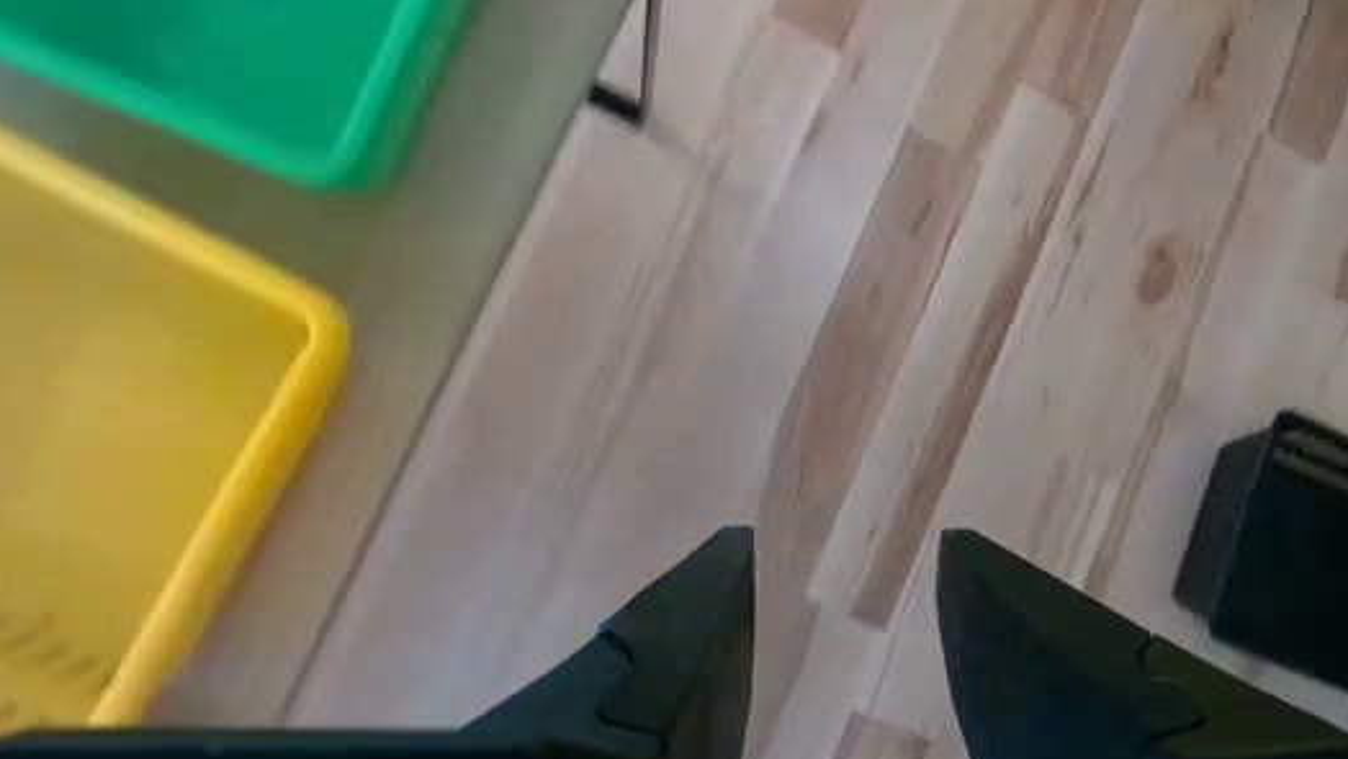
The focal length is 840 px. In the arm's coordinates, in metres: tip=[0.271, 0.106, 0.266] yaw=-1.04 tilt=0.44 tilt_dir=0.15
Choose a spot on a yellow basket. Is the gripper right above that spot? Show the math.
Yellow basket: pixel (147, 351)
Spot straight below the gripper: (705, 500)
Offset right in the picture: about -0.159 m
Offset up in the picture: about 0.046 m
Picture right, in the arm's axes = (cos(yaw), sin(yaw)) = (cos(-1.04), sin(-1.04)) = (0.506, -0.862)
Picture up, in the arm's axes = (-sin(yaw), cos(yaw)) = (0.862, 0.506)
Move = offset right * picture right + offset up * picture up = -0.159 * (0.506, -0.862) + 0.046 * (0.862, 0.506) = (-0.041, 0.160) m
New position = tip + move = (0.271, 0.106) + (-0.041, 0.160) = (0.230, 0.266) m
Length of the move = sqrt((-0.041)^2 + 0.160^2) = 0.165 m
Lined up (within 0.02 m)? 0.165 >= 0.02, so no
